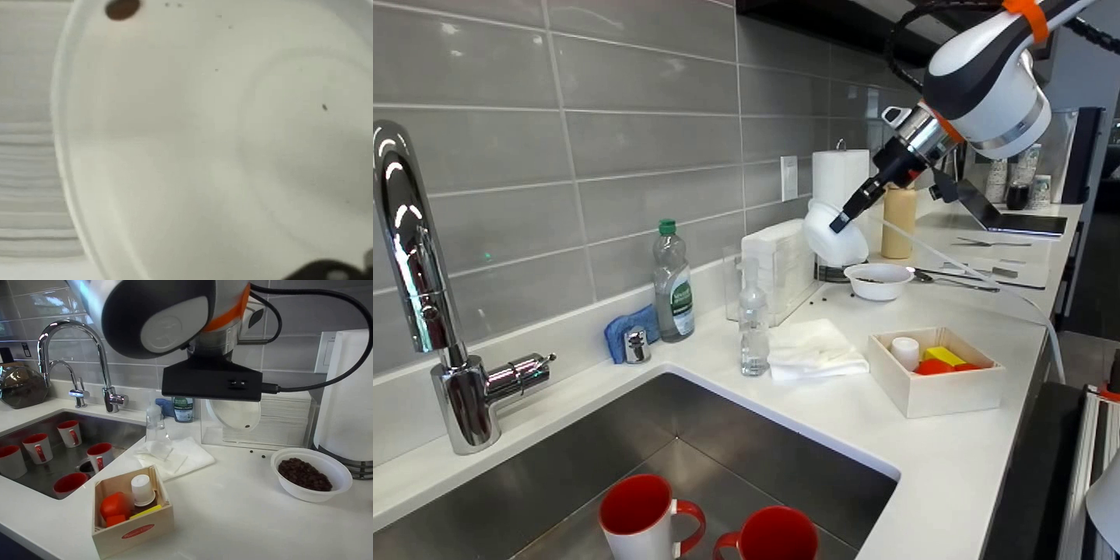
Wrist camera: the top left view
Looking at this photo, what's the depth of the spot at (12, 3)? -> 38.4 cm
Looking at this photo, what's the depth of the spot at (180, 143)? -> 25.8 cm
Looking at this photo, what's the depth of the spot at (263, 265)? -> 25.5 cm
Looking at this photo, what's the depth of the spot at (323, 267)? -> 11.9 cm
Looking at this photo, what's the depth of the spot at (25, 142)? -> 34.1 cm
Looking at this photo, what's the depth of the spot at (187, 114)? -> 25.6 cm
